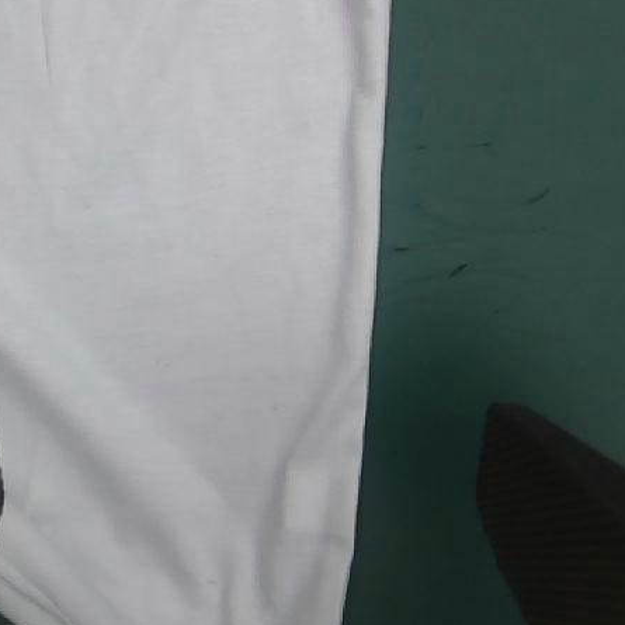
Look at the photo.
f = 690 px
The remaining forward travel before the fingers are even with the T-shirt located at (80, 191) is 15 cm.
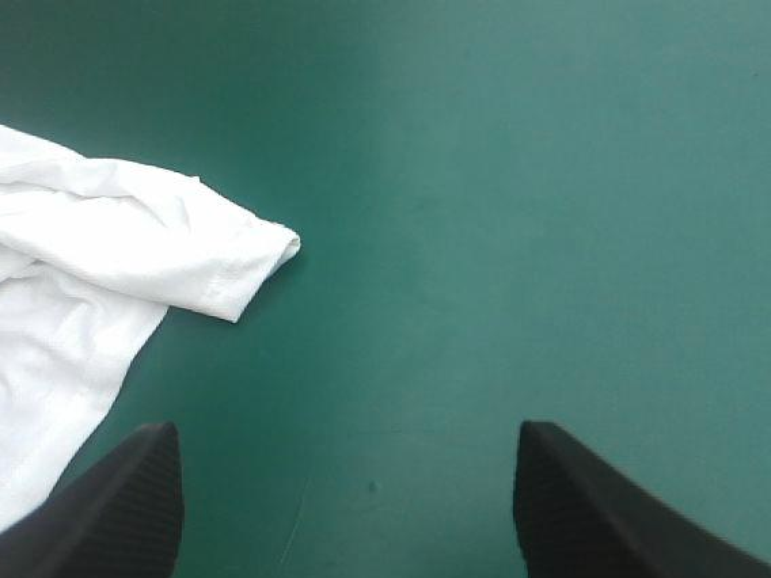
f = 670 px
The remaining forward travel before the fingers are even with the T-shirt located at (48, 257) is 26 cm.
